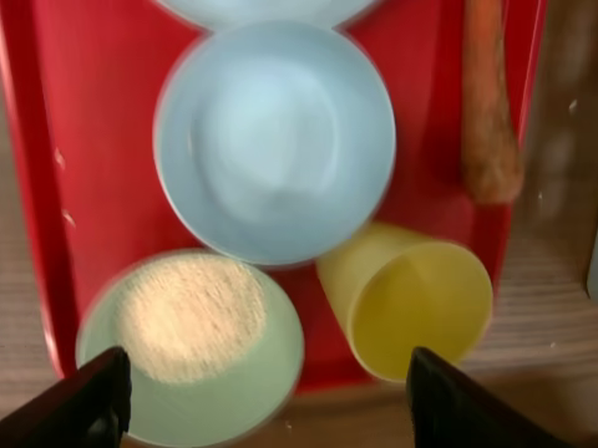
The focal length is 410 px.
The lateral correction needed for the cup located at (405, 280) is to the right.
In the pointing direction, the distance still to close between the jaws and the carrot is 16 centimeters.
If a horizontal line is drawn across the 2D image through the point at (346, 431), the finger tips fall above it.
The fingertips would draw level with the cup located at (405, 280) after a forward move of 11 centimeters.
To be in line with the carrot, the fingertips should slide 13 centimeters right.
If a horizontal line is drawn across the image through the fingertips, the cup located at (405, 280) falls above it.
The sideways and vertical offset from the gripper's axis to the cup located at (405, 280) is 7 centimeters right and 5 centimeters down.
